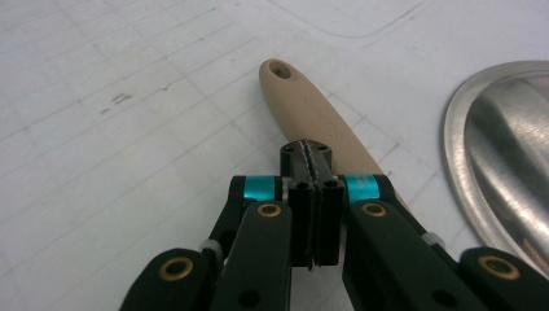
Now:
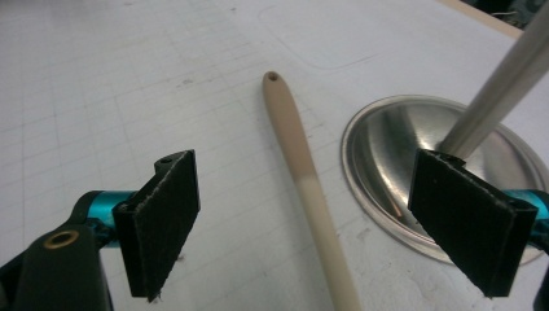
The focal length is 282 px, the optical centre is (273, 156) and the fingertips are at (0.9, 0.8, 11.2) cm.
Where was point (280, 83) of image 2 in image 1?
[299, 81]
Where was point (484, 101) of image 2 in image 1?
out of view
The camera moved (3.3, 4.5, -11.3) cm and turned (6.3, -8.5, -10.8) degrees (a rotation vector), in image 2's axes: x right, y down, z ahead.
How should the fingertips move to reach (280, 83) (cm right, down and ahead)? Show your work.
Match in image 1: (299, 81)
Lens distortion: small
Corrected for the turn = (299, 81) rotated by (-6.3, 8.5, 10.8) degrees = (352, 122)
Parallax in x = 352 - 280 = 72 px
Pixels from centre = 352 - 273 = 79 px
Depth = (focal length · move right - pixels from centre · move ahead) / parallax = (282 · 3.3 - 79 · (-11.3)) / 72 = (930.6 - (-892.7)) / 72 = 1823.3 / 72 = 25.3 cm
Right of the camera = (x - centre x) · depth / focal length = (280 - 273) · 25.3 / 282 = 0.6 cm
Down from the camera = (y - centre y) · depth / focal length = (83 - 156) · 25.3 / 282 = -6.5 cm
From the fingertips = (right, down, depth) - fingertips = (0.6, -6.5, 25.3) - (0.9, 0.8, 11.2) = (-0.3, -7.3, 14.1) cm
Between the fingers? no
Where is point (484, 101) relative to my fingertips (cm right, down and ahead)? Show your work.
Match in image 1: out of view, so can't triangulate
Estimated depth ≈ 15.5 cm
Right of the camera ≈ 11.8 cm
Down from the camera ≈ -3.0 cm
From the fingertips = (right, down, depth) - fingertips = (11.8, -3.0, 15.5) - (0.9, 0.8, 11.2) = (10.9, -3.8, 4.3) cm
Between the fingers? no
